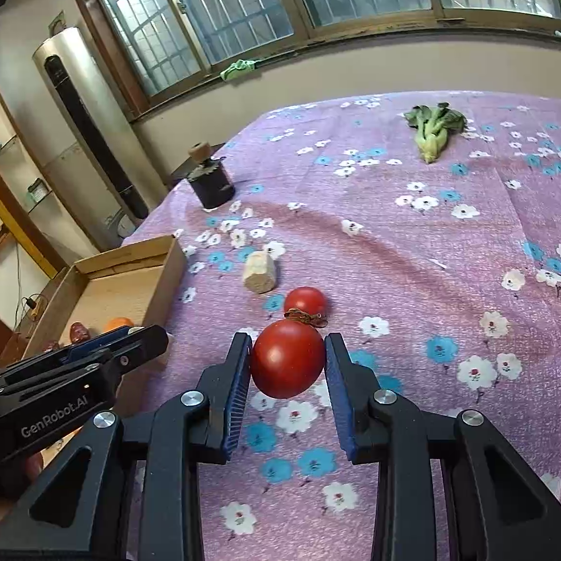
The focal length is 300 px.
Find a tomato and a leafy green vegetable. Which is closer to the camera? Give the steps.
Tomato: pixel (287, 354), depth ≈ 10.4 cm
Leafy green vegetable: pixel (432, 124), depth ≈ 34.2 cm
Comparison: 10.4 < 34.2
Closer to the camera: tomato
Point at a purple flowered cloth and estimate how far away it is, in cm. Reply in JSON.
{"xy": [497, 277], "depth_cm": 18.6}
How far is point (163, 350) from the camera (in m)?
0.164
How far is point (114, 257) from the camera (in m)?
0.357
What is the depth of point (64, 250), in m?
1.684
